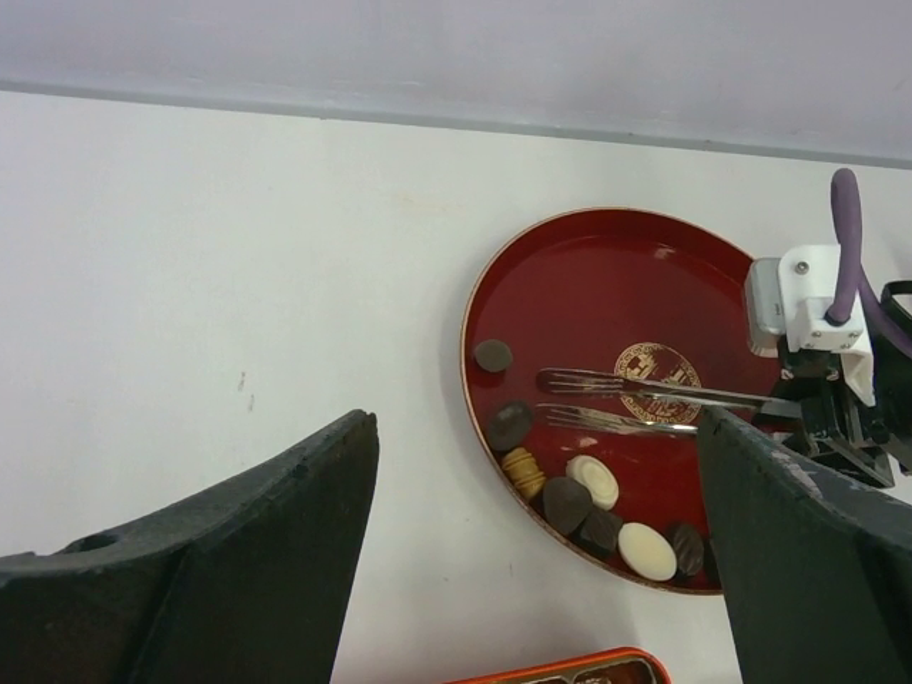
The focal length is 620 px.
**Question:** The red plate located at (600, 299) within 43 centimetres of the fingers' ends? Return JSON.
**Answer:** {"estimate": true}

